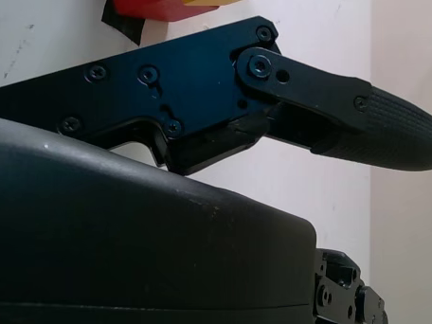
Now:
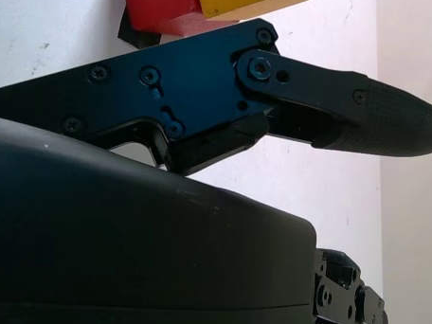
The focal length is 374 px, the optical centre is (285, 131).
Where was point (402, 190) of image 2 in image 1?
[393, 180]
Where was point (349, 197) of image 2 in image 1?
[337, 184]
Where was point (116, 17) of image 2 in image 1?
[99, 2]
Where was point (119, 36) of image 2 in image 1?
[103, 20]
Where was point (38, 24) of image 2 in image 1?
[23, 6]
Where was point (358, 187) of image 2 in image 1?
[347, 175]
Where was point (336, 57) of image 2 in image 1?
[327, 47]
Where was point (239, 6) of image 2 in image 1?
out of view
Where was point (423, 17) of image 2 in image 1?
[418, 10]
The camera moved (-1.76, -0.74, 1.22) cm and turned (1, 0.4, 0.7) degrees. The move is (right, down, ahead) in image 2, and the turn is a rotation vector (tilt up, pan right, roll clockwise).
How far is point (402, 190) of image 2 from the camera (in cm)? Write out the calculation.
In image 1: (393, 180)
Lens distortion: small
Without the rotation = (393, 180) rotated by (-1, -0.4, -0.7) degrees = (391, 185)
Disparity in x = 391 - 402 = -11 px
Pixels from centre = 391 - 285 = 106 px
Depth = (focal length · move right - pixels from centre · move ahead) / disparity = (374 · (-1.76) - 106 · 1.22) / (-11) = (-658.24 - 129.32) / (-11) = -787.56 / (-11) = 71.6 cm
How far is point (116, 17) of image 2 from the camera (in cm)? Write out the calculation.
In image 1: (99, 2)
Lens distortion: small
Without the rotation = (99, 2) rotated by (-1, -0.4, -0.7) degrees = (95, 11)
Disparity in x = 95 - 116 = -21 px
Pixels from centre = 95 - 285 = -190 px
Depth = (focal length · move right - pixels from centre · move ahead) / disparity = (374 · (-1.76) - (-190) · 1.22) / (-21) = (-658.24 - (-231.8)) / (-21) = -426.44 / (-21) = 20.3 cm
